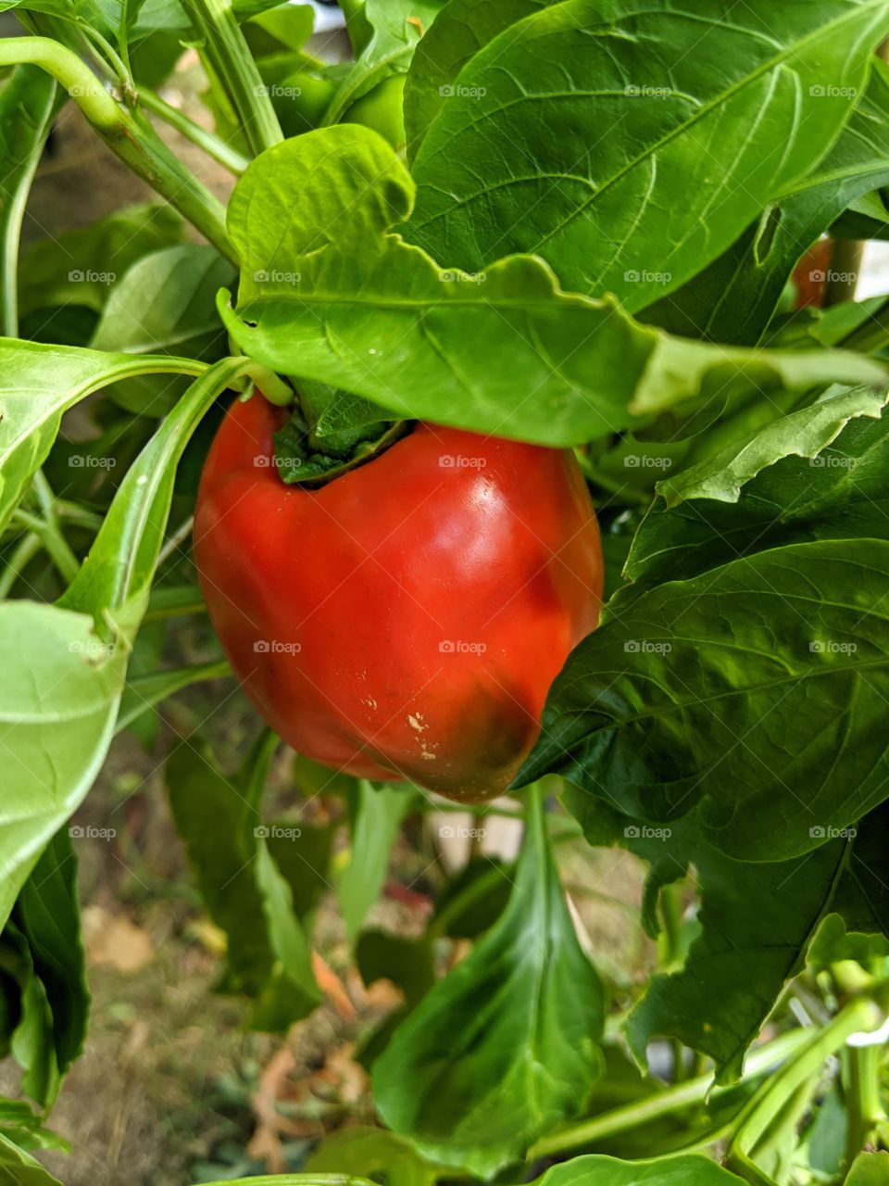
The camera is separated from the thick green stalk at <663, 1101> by 39.6 centimetres.
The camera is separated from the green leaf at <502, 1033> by 38.7 centimetres.
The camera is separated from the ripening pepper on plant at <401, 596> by 29.9 centimetres.
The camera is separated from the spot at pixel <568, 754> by 30.6 centimetres.
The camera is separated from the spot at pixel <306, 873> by 49.1 centimetres.
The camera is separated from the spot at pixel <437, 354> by 25.9 centimetres.
